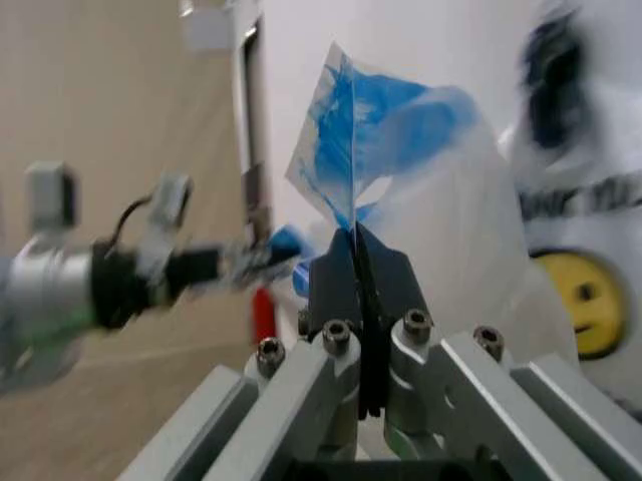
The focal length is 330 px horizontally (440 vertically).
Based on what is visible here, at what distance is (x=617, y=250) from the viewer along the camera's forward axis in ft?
0.985

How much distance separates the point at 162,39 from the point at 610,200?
2.235 meters

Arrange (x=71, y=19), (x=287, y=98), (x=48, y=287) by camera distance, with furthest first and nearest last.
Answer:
1. (x=71, y=19)
2. (x=287, y=98)
3. (x=48, y=287)

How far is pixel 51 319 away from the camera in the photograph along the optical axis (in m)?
0.285

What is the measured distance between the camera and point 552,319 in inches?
13.70

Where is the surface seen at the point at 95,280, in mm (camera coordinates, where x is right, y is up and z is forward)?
(-202, -26, 293)

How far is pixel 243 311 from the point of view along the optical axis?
2.222 metres

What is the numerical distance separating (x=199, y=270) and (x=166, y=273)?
0.099 ft

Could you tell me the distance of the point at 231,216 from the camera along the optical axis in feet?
7.049

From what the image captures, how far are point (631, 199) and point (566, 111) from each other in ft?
0.284

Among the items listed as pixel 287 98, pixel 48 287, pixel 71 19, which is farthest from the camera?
pixel 71 19

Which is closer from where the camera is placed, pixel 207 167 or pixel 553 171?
pixel 553 171

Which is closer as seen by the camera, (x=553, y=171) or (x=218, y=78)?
(x=553, y=171)

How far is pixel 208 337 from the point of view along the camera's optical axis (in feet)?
7.026

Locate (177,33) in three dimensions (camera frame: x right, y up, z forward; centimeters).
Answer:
(-86.5, 96.1, 198.1)

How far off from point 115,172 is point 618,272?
7.169 ft

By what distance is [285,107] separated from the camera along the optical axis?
2.972ft

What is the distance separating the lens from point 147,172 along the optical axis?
1954mm

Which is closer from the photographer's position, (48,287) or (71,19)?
(48,287)

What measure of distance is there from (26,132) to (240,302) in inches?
53.50

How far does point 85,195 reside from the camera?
6.063 ft

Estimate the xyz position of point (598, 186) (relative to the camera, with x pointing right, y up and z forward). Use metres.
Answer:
(0.272, 0.040, 0.312)

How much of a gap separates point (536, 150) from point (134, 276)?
1.407 ft
